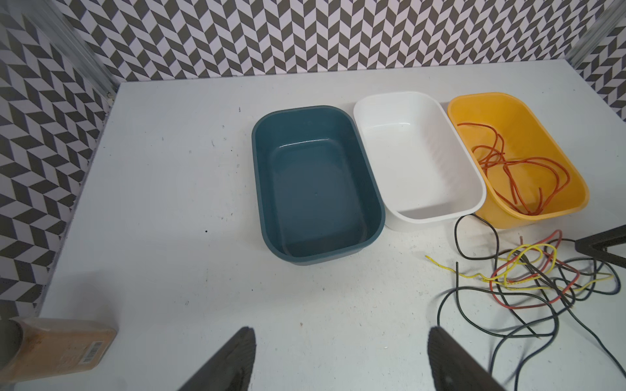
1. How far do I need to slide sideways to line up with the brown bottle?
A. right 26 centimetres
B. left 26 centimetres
B
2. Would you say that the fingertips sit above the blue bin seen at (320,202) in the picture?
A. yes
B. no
B
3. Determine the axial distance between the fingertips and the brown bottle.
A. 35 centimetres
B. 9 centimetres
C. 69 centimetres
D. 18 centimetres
B
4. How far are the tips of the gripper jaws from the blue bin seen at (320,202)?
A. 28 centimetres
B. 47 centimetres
A
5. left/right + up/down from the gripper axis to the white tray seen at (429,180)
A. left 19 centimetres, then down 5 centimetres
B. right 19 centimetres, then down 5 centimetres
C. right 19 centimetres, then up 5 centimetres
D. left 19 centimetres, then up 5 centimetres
B
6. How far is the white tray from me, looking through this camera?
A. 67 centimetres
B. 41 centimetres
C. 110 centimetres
B
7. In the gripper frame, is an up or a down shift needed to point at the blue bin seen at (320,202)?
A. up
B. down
B
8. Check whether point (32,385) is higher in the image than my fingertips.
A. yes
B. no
B
